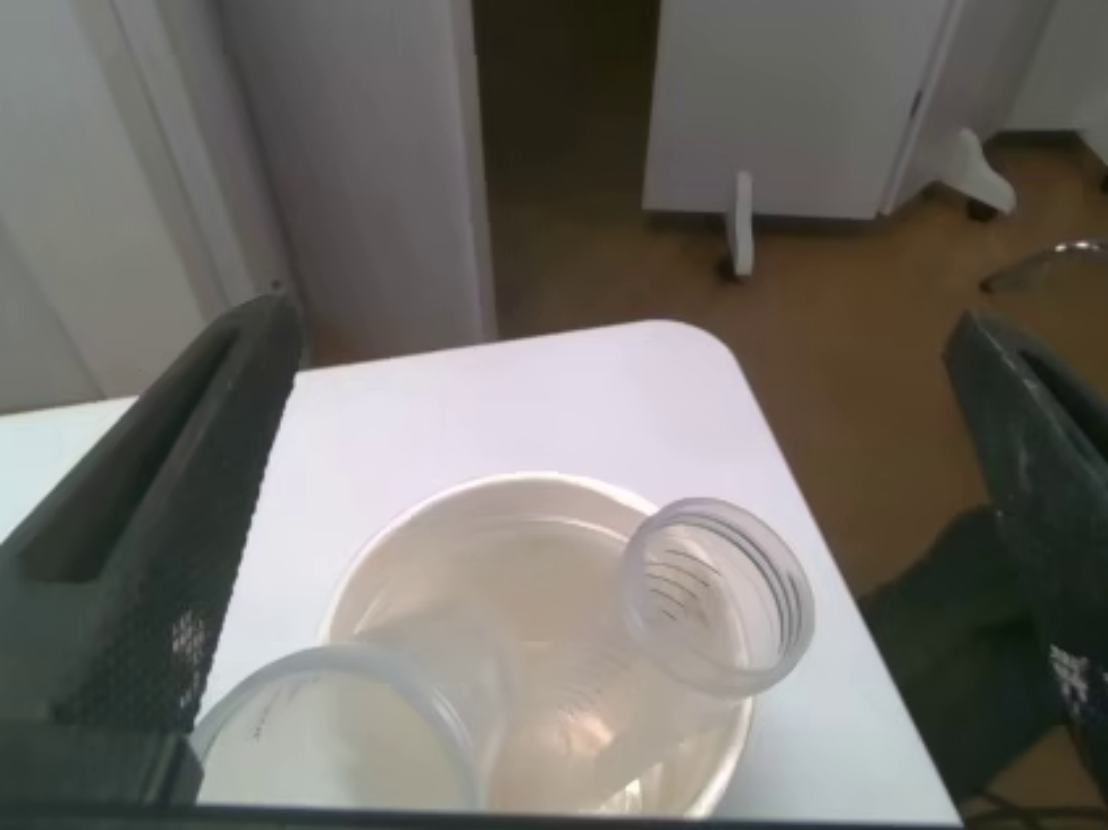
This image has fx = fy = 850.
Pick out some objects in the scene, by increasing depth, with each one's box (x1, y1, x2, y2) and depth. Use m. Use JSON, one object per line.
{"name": "clear plastic cup", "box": [191, 605, 516, 812], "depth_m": 0.142}
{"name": "clear plastic cup", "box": [498, 500, 815, 812], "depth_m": 0.144}
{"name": "white round bowl", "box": [322, 474, 754, 817], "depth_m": 0.168}

